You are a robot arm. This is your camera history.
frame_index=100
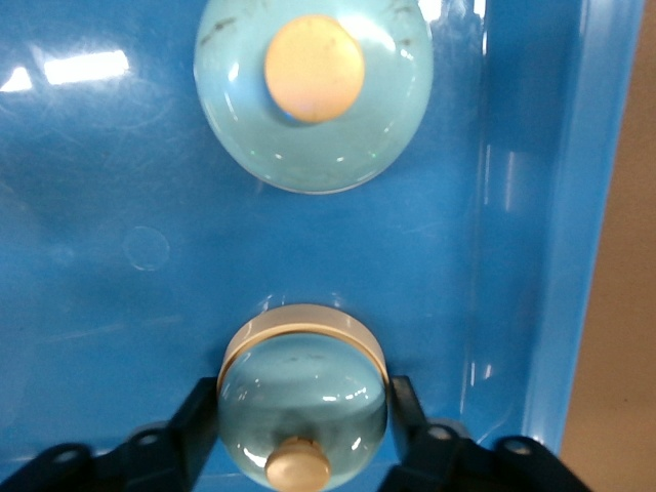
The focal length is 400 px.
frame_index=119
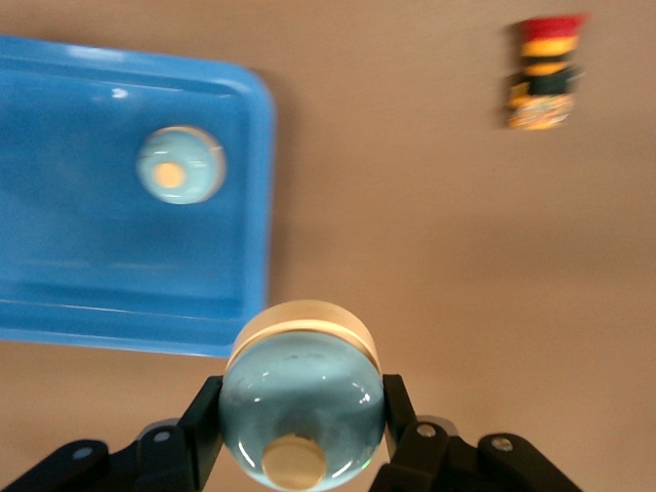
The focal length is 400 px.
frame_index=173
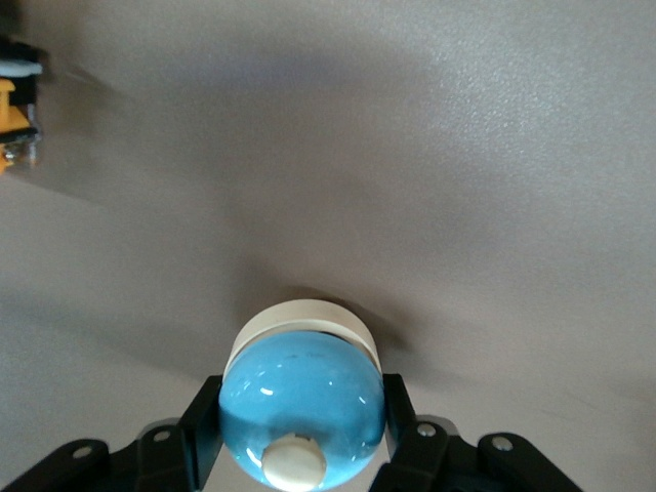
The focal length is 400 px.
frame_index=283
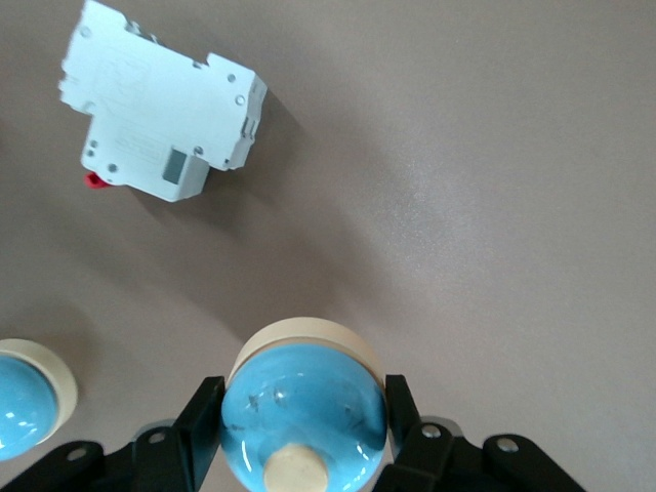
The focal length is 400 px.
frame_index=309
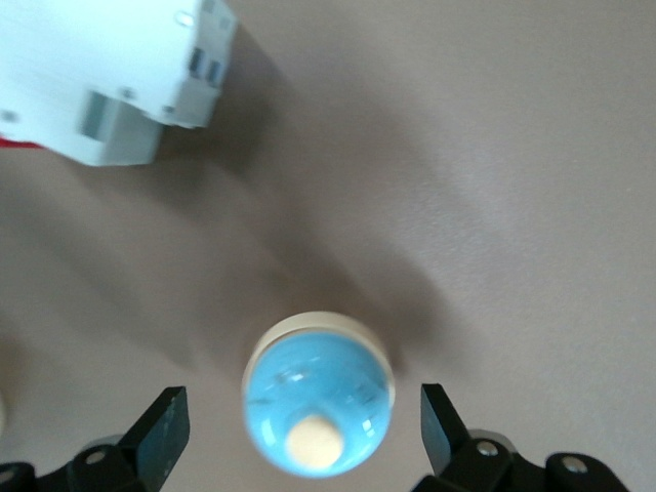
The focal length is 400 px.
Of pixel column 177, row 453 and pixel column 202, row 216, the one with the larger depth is pixel column 202, row 216.
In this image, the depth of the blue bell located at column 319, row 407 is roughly 139 mm.
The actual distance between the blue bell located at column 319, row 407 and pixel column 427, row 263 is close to 71 mm.
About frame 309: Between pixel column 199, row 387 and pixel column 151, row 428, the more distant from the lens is pixel column 199, row 387.
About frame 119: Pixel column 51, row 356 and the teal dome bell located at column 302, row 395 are 422 mm apart.
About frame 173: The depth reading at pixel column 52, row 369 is 176 mm.
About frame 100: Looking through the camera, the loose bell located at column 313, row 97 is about 79 mm away.
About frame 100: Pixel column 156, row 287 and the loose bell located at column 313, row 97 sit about 96 mm from each other.
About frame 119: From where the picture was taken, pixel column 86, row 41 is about 299 mm away.
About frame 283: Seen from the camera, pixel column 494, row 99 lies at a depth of 201 mm.
